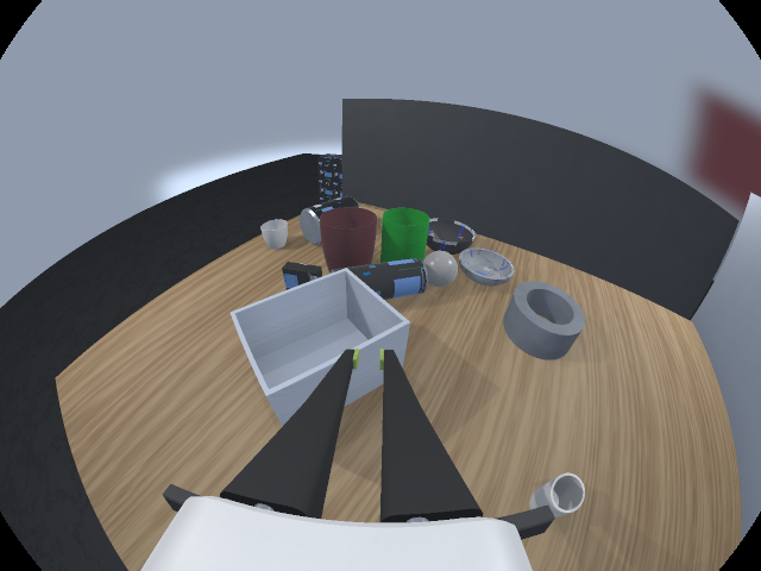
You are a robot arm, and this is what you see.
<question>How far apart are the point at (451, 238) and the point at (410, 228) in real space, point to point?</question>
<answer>19.5 cm</answer>
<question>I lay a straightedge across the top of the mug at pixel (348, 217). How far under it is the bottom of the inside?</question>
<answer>8.6 cm</answer>
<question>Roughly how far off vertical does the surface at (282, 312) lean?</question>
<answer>0°</answer>
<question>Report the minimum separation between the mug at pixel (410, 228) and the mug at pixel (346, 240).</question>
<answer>0.9 cm</answer>
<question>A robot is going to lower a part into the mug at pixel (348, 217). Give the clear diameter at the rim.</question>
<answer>8.6 cm</answer>
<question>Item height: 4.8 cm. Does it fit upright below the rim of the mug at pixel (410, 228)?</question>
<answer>yes</answer>
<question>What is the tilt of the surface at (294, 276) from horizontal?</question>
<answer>89°</answer>
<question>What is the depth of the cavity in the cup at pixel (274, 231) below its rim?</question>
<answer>3.7 cm</answer>
